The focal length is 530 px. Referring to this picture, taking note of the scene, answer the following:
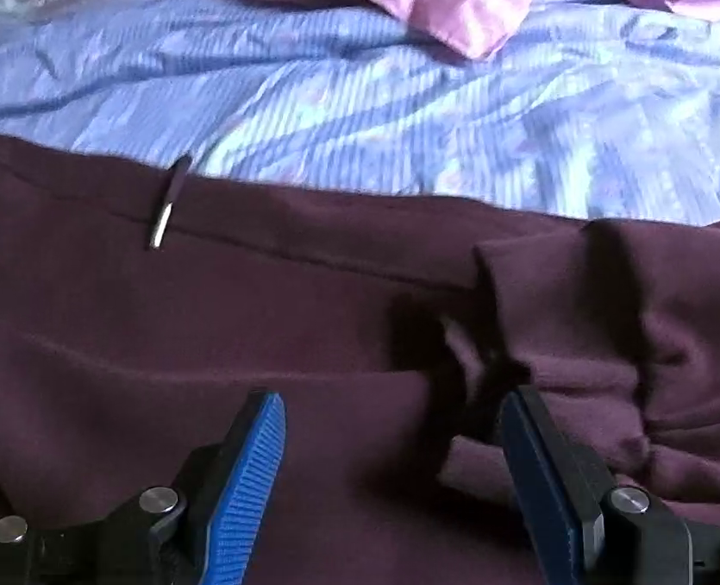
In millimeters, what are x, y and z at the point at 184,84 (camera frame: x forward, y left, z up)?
(392, 146, 166)

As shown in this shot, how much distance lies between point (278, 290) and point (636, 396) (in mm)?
159

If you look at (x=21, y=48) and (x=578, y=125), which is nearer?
(x=578, y=125)

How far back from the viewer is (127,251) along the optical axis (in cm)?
24.2

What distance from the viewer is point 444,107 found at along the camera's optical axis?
1.215ft

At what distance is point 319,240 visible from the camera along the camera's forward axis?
9.53 inches

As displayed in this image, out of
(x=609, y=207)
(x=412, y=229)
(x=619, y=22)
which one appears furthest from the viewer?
(x=619, y=22)

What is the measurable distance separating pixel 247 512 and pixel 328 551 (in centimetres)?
8.7

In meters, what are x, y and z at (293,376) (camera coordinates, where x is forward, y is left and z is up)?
(0.212, 0.027, -0.034)

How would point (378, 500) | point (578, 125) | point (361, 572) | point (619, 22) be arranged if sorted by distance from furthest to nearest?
point (619, 22), point (578, 125), point (378, 500), point (361, 572)

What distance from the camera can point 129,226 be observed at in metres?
0.246

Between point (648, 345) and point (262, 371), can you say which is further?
point (262, 371)

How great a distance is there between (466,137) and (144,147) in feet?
0.741

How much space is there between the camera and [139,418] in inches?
7.45

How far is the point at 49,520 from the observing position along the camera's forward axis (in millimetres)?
158

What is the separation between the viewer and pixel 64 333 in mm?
229

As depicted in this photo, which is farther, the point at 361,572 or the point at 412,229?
the point at 412,229

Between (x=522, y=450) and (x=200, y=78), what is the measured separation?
1.302 feet

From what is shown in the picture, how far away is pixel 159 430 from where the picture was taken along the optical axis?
0.188 m

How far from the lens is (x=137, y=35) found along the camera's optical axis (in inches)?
17.26

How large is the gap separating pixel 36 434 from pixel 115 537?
142 mm

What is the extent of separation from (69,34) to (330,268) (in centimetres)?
46.0

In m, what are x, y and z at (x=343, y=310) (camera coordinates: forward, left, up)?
(0.233, 0.007, -0.008)
